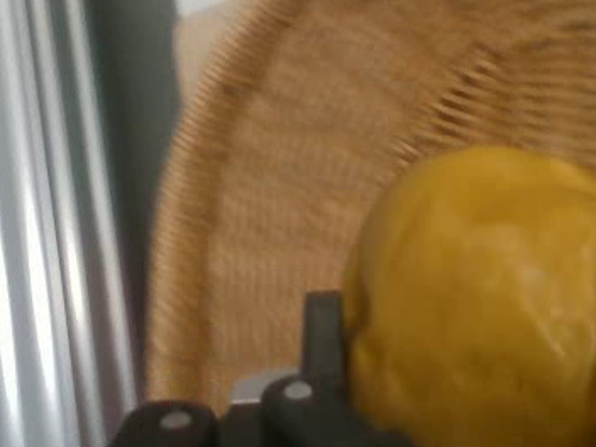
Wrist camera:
Query: How far is pixel (295, 292) to the yellow fruit seen at (503, 315)? I need it in centimetres.
Result: That's roughly 22.0 centimeters.
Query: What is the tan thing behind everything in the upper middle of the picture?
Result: A woven wicker basket
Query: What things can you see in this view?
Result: A yellow fruit-like object, a wicker basket, a shiny ridged metallic surface and a dark gripper
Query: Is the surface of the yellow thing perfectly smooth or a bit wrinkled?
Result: Its surface looks a bit wrinkled and uneven.
Query: Guess how far the yellow fruit seen at (503, 315) is from the lens. I need it in centimetres.
Result: Around 15.2 centimeters.
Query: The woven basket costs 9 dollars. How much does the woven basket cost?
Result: The woven basket costs 9 dollars.
